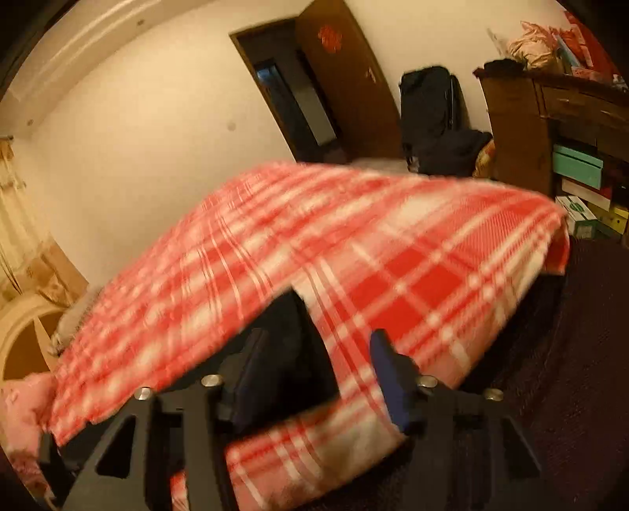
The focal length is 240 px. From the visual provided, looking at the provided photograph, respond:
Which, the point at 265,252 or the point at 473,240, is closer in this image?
the point at 473,240

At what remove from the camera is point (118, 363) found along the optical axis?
428mm

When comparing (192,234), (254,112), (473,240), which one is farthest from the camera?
(254,112)

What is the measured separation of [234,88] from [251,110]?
31.1 centimetres

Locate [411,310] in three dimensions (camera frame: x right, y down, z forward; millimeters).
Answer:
(63, 27, 151)

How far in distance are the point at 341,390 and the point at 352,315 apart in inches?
2.35

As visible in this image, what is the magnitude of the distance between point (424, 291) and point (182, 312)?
460 mm

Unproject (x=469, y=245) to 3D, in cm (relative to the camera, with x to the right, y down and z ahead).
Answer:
(11.9, -2.0, 16.1)

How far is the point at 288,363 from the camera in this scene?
163 millimetres

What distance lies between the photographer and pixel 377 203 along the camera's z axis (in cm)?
35.6

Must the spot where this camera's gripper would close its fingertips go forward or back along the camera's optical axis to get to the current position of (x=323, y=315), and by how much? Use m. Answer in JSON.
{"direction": "forward", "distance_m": 0.070}

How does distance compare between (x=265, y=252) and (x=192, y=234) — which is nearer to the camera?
(x=265, y=252)

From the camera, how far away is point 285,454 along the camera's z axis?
4.71 inches

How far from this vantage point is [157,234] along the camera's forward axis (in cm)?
203.6

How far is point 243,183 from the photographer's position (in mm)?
1144

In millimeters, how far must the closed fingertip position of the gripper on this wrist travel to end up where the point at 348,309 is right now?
63

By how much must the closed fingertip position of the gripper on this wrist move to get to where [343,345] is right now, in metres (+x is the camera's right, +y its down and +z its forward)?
(0.018, 0.015, 0.033)

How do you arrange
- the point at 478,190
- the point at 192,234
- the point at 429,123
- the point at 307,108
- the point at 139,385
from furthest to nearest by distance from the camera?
the point at 307,108 → the point at 429,123 → the point at 192,234 → the point at 139,385 → the point at 478,190

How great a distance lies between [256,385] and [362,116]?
9.156 feet

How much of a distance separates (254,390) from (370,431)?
78 millimetres

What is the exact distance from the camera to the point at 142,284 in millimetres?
767

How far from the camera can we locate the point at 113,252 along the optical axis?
184.7 centimetres

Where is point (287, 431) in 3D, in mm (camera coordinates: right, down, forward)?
(-19, 103, 129)

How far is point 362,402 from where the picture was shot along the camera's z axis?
12.4 cm

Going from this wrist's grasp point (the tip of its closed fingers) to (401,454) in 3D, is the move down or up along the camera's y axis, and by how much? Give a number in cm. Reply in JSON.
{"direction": "down", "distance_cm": 7.9}

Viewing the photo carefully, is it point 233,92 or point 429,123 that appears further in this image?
point 233,92

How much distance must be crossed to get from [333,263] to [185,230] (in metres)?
1.035
